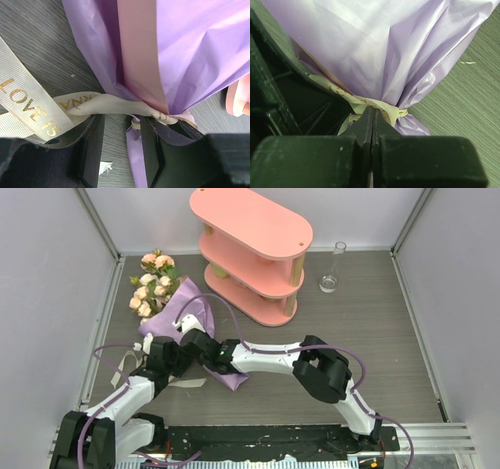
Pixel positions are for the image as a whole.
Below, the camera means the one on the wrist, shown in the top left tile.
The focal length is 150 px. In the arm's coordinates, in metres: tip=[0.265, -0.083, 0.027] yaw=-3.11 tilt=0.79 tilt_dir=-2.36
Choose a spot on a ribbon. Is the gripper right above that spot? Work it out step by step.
Ribbon: pixel (105, 107)
Where the gripper would land: (121, 113)
Offset right in the picture ~ -0.022 m
Offset up in the picture ~ 0.015 m
Picture right, in the arm's axes = (cos(yaw), sin(yaw)) = (cos(-3.11), sin(-3.11)) = (-1.000, -0.032)
Picture up, in the arm's axes = (-sin(yaw), cos(yaw)) = (0.032, -1.000)
Move = offset right * picture right + offset up * picture up = -0.022 * (-1.000, -0.032) + 0.015 * (0.032, -1.000) = (0.022, -0.014) m
Goal = tip + move = (0.265, -0.083) + (0.022, -0.014) = (0.287, -0.097) m
Distance to move = sqrt(0.022**2 + (-0.014)**2) = 0.026 m
Lined up (within 0.02 m)? 0.026 >= 0.02, so no
